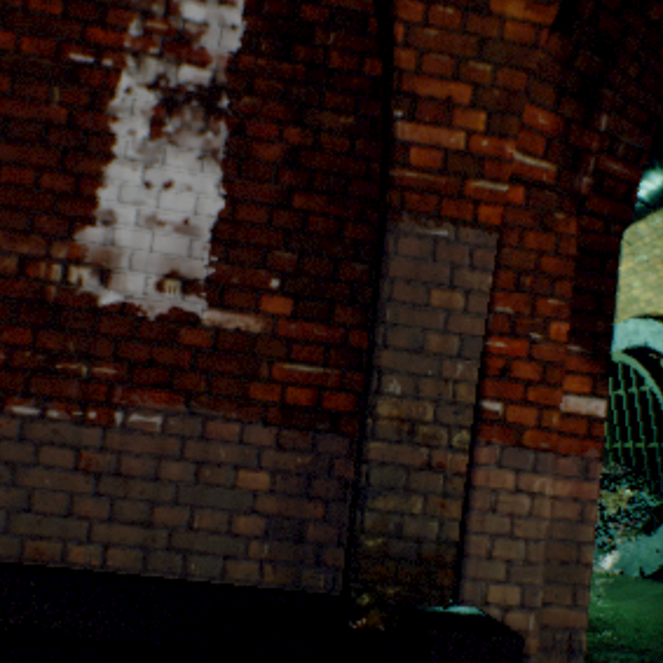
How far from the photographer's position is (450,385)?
9.87 feet

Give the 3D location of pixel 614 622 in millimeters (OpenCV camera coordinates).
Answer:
(3011, 3101, 7659)

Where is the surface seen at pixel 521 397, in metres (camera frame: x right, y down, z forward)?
(0.80, 0.29, 3.13)

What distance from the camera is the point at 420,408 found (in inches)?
117

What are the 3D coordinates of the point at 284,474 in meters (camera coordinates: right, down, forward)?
(-0.19, 0.60, 3.06)

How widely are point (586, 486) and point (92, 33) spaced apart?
286 centimetres

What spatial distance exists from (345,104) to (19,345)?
1.70m

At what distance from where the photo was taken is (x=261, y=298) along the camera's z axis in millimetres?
3162

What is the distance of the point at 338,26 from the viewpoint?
11.1ft

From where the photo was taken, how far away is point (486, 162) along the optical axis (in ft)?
10.3

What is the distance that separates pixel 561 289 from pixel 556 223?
0.94ft

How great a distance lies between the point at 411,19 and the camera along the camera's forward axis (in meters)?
3.12

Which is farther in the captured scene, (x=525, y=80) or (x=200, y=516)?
(x=525, y=80)

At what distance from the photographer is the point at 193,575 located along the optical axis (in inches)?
116

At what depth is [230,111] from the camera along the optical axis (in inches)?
129

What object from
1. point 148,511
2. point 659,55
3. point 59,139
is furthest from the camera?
point 659,55

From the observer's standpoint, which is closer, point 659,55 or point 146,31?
point 146,31

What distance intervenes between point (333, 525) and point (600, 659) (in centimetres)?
462

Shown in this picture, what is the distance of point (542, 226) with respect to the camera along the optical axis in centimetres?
327

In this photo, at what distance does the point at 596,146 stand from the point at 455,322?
3.44 feet

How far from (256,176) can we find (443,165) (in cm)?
78

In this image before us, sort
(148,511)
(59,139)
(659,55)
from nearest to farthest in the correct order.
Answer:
(148,511) < (59,139) < (659,55)
